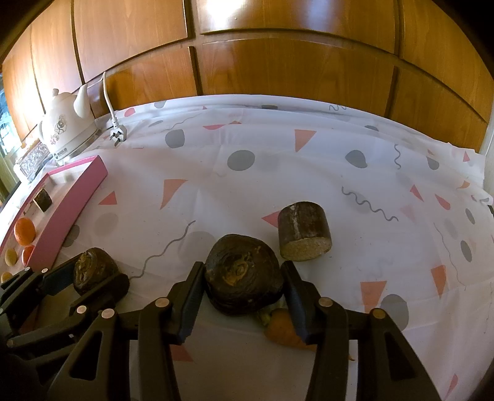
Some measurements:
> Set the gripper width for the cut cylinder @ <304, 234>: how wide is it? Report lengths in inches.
Looks like 1.3 inches.
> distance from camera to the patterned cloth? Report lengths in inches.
Approximately 6.0 inches.
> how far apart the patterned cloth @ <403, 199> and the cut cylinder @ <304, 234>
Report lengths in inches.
Just about 6.0 inches.
